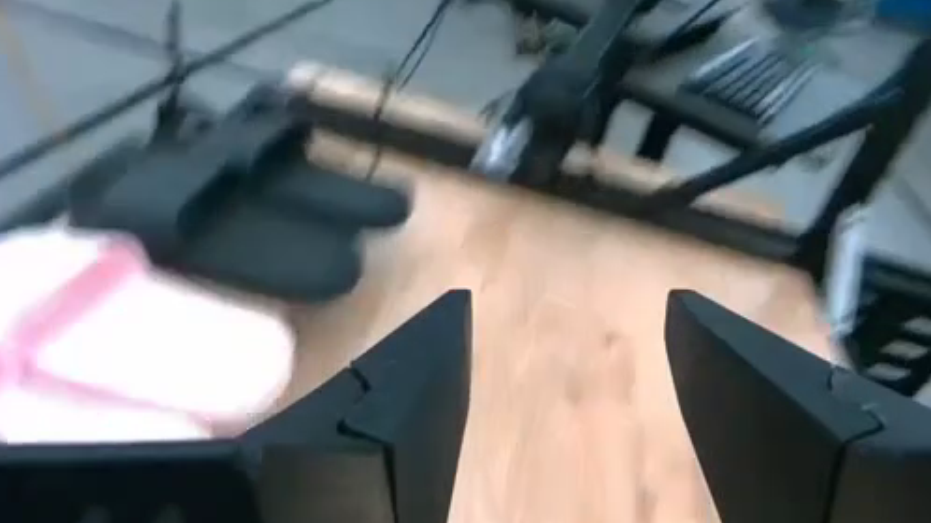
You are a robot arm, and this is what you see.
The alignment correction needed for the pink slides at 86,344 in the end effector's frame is 11.0 inches left and 5.7 inches down.
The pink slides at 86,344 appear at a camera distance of 14.6 inches.
